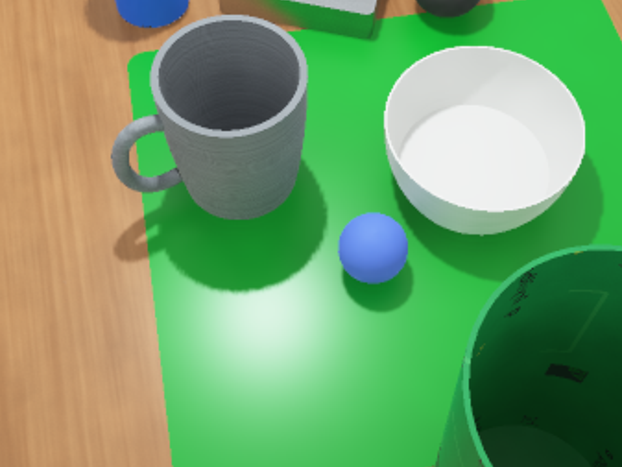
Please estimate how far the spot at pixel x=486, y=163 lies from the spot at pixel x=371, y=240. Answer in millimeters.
approx. 121 millimeters
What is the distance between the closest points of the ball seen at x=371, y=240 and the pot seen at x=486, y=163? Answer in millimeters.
approx. 19 millimeters
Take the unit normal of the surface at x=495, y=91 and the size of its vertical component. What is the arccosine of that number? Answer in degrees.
approx. 72 deg
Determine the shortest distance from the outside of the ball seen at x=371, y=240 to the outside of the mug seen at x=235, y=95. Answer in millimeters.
approx. 47 millimeters
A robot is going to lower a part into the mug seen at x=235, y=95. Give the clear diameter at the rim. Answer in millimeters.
approx. 80 millimeters
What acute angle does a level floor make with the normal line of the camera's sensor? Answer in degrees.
approx. 62 deg
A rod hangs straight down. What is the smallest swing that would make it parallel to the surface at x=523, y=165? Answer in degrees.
approx. 90 deg
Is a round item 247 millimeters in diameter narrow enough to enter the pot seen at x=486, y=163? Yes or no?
no
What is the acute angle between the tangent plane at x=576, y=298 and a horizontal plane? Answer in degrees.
approx. 88 deg
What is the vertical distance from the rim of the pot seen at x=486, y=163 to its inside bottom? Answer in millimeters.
approx. 49 millimeters
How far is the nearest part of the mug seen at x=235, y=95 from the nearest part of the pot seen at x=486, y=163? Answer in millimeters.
approx. 49 millimeters
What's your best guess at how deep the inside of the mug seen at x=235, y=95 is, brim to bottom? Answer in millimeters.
approx. 103 millimeters
